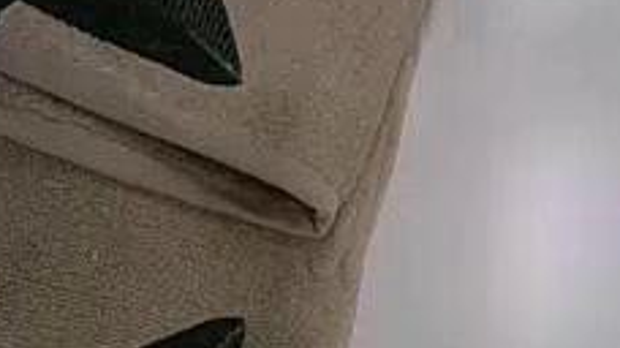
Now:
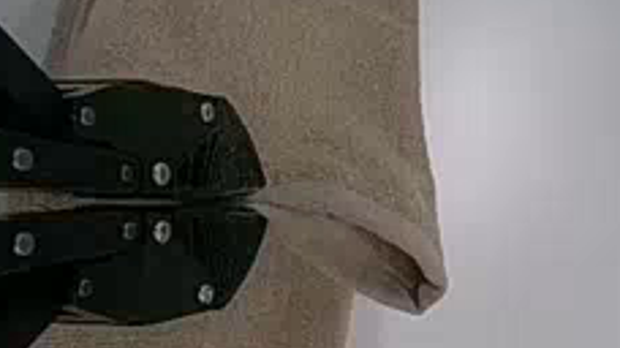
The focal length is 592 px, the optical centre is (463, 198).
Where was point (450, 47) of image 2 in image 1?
[494, 135]
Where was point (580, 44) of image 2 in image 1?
out of view
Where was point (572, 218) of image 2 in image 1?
out of view
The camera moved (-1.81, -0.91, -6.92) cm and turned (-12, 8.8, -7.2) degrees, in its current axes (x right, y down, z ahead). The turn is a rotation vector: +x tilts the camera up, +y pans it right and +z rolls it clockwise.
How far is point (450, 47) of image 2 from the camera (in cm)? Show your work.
Same point in image 1: (494, 135)
Lens distortion: small
Without the rotation = (494, 135) rotated by (12, -8.8, 7.2) degrees = (418, 3)
Parallax in y = 3 - 47 = -44 px
Pixels from centre = 3 - 198 = -195 px
Depth = (focal length · move down - pixels from centre · move ahead) / parallax = (592 · (-0.91) - (-195) · (-6.92)) / (-44) = (-538.72 - 1349.4) / (-44) = -1888.12 / (-44) = 42.9 cm
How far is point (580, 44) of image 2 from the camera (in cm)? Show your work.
Same point in image 1: out of view, so can't triangulate
Estimated depth ≈ 56.5 cm
